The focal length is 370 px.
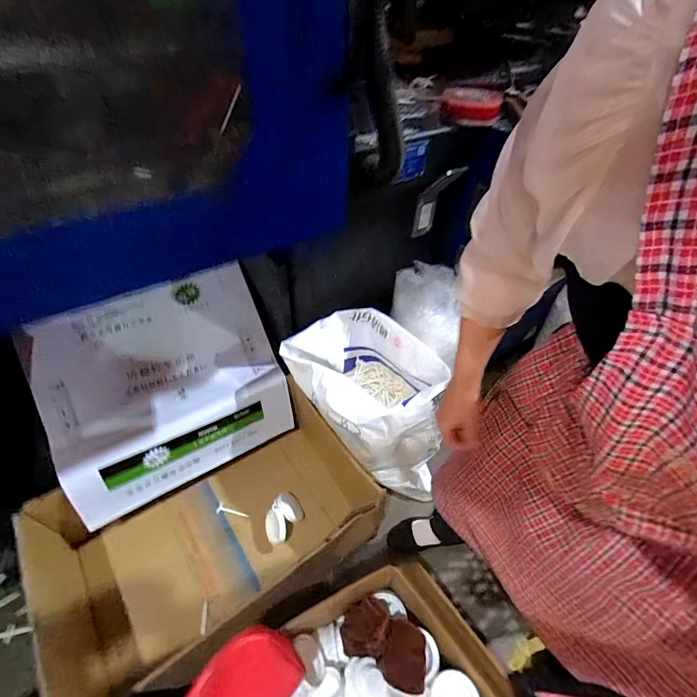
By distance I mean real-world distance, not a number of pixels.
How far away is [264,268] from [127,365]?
1.479 ft

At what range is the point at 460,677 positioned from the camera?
25.23 inches

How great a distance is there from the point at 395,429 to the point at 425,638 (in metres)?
0.397

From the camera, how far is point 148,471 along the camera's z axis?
964mm

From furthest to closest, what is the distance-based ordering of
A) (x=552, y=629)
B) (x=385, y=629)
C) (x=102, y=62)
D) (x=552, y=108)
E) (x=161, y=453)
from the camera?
(x=161, y=453)
(x=385, y=629)
(x=552, y=629)
(x=102, y=62)
(x=552, y=108)

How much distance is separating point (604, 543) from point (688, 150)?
490 mm

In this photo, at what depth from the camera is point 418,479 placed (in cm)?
111.6

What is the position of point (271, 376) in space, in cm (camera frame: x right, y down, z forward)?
(-22.8, 8.2, 110.4)

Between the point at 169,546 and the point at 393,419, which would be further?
the point at 169,546

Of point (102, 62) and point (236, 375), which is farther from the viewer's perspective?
point (236, 375)

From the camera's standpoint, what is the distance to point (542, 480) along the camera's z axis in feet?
1.846

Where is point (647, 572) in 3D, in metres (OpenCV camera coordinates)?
(0.360, 0.270, 0.450)

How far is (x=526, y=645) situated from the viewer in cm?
87.2

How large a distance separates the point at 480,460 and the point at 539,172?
53.9cm

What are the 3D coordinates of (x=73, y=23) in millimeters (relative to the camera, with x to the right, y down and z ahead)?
(-248, -294, 338)

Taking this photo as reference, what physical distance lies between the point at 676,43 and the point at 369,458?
3.327ft

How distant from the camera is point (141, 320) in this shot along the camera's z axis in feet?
3.320

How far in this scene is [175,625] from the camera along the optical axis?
0.873 metres

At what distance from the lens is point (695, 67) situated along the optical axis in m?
0.162

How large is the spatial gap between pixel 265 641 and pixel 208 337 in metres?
0.748

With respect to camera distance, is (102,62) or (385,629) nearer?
(102,62)

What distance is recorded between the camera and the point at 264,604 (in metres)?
0.882

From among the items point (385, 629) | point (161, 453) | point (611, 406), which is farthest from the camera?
point (161, 453)
